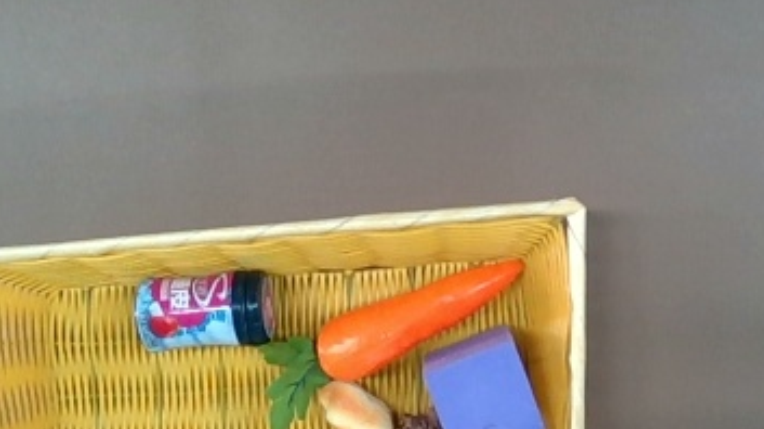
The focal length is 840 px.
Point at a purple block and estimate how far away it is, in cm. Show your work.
Location: (479, 382)
Endpoints: (438, 412), (526, 379)
Apparent size = √((526 - 438)² + (412 - 379)²) = 94 px
True size ≈ 5.6 cm
Distance = focal length · true size / apparent size = 840 · 5.6 / 94 = 50.0 cm
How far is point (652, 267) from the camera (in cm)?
55.6
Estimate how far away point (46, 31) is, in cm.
53.9
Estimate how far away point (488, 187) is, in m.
0.550
